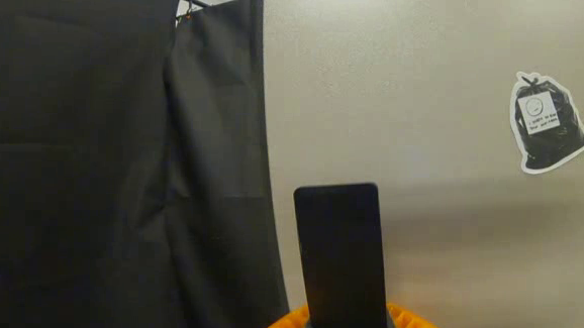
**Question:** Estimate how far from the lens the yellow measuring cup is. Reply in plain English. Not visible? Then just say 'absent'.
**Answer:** absent

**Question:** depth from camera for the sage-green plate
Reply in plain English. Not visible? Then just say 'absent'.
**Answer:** absent

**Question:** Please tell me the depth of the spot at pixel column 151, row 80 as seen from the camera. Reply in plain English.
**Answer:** Roughly 1.082 m from the viewpoint.

